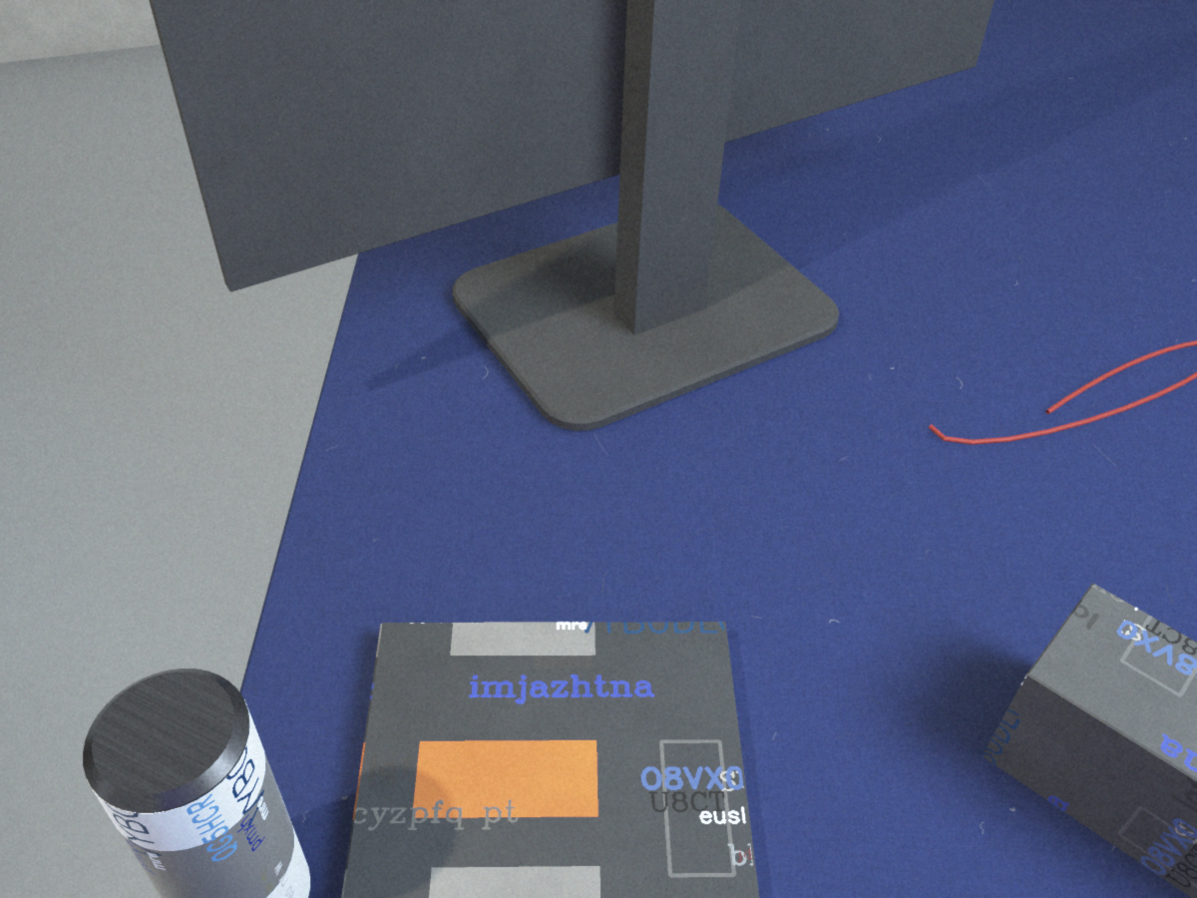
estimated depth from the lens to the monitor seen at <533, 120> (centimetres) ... 59
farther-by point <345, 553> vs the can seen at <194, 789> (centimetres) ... 24
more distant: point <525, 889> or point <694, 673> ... point <694, 673>
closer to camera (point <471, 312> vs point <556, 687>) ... point <556, 687>
